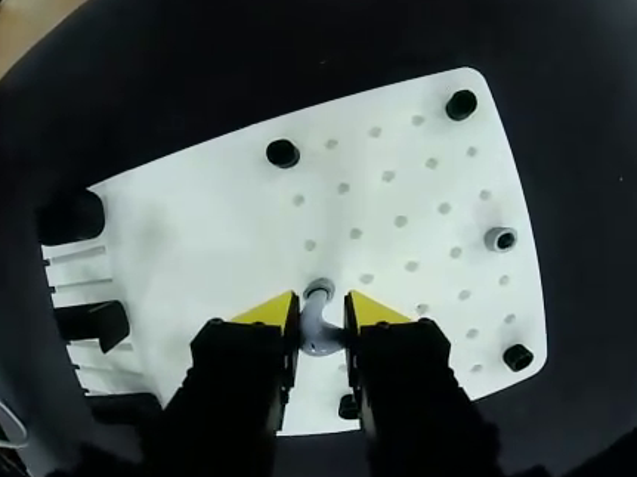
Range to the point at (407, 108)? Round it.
12 centimetres

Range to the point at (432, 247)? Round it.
13 centimetres

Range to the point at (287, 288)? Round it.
14 centimetres

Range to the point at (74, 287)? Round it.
16 centimetres

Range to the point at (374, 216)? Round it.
13 centimetres

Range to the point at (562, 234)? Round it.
12 centimetres

